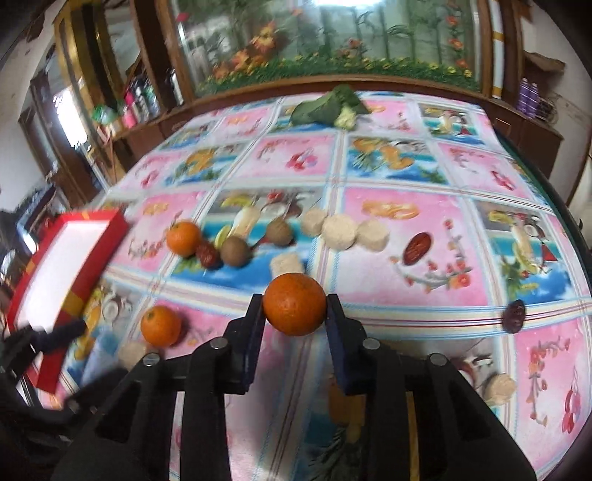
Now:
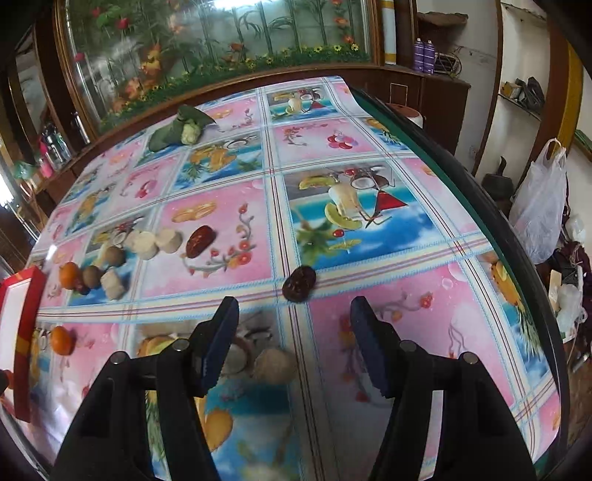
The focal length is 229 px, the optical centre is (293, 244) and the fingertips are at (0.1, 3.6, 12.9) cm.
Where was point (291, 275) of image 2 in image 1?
[509, 306]
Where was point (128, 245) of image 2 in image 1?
[306, 225]
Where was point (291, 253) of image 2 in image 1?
[499, 284]
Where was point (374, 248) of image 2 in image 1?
[546, 294]
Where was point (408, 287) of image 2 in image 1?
[561, 331]
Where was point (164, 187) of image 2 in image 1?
[332, 167]
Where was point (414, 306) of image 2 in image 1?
[562, 347]
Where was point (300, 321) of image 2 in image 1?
[510, 350]
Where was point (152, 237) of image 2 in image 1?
[353, 225]
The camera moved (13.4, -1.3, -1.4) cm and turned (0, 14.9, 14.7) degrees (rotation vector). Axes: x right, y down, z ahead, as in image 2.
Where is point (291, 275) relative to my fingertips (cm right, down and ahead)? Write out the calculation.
Match in image 1: (509, 306)
Lens distortion: too large to triangulate
Estimated depth ≈ 15.4 cm
Right of the camera = (x − centre x) × depth / focal length = (291 − 293) × 15.4 / 229 = -0.1 cm
Down from the camera = (y − centre y) × depth / focal length = (275 − 244) × 15.4 / 229 = 2.1 cm
From the fingertips = (right, down, depth) − fingertips = (-0.1, 2.1, 15.4) − (0.1, 3.6, 12.9) = (-0.2, -1.5, 2.5) cm
Is that point where the fingertips would close? no
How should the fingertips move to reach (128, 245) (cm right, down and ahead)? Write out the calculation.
Match in image 1: (306, 225)
Lens distortion: too large to triangulate
Estimated depth ≈ 19.5 cm
Right of the camera ≈ -17.4 cm
Down from the camera ≈ 0.2 cm
From the fingertips = (right, down, depth) − fingertips = (-17.4, 0.2, 19.5) − (0.1, 3.6, 12.9) = (-17.5, -3.4, 6.6) cm
Is that point where the fingertips would close? no
